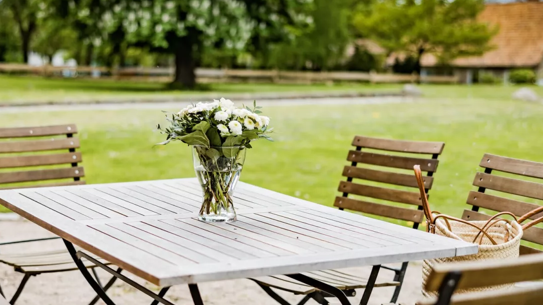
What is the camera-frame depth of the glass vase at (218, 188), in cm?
319.3
